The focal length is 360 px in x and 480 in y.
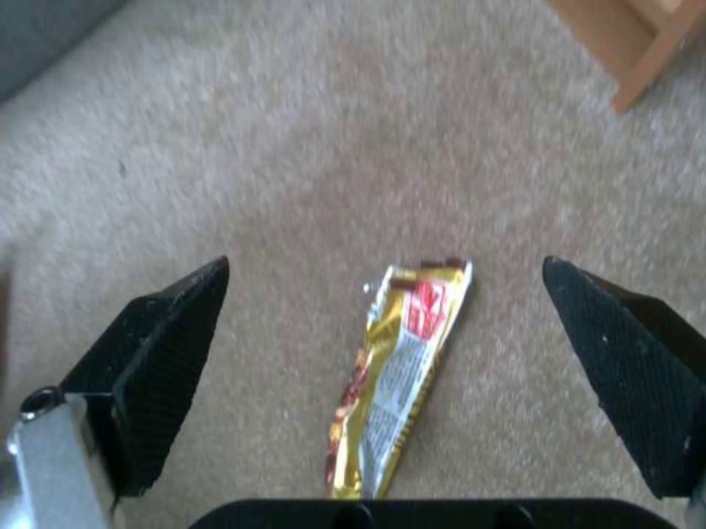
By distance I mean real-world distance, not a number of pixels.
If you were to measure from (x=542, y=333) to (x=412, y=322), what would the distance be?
99mm

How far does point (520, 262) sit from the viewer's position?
0.907 feet

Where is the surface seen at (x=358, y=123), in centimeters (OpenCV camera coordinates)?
(0.6, -9.7, 33.4)

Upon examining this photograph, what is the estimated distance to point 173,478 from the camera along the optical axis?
0.279 metres

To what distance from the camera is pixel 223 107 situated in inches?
14.15

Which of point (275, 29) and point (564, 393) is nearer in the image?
point (564, 393)

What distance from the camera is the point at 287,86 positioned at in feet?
1.166

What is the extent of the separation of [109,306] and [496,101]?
37.6 cm

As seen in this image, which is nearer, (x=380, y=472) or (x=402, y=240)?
(x=380, y=472)

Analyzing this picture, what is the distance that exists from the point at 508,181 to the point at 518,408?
0.445ft

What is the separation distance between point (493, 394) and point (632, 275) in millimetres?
124

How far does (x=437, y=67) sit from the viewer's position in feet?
1.102

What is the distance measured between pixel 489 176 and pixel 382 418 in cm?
17.3

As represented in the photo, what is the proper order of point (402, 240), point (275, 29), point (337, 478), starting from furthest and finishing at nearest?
point (275, 29) → point (402, 240) → point (337, 478)

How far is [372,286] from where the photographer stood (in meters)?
0.292

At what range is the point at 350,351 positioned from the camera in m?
0.283

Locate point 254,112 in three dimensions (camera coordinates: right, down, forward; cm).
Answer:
(-9.6, -11.1, 35.3)

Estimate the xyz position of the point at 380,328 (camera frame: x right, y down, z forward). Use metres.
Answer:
(0.020, 0.034, 0.250)

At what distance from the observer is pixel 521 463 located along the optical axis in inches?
9.72

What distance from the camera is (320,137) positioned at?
335 millimetres

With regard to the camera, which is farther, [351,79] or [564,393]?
[351,79]

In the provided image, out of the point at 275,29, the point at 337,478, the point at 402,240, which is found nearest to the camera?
the point at 337,478

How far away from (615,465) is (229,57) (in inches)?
16.75
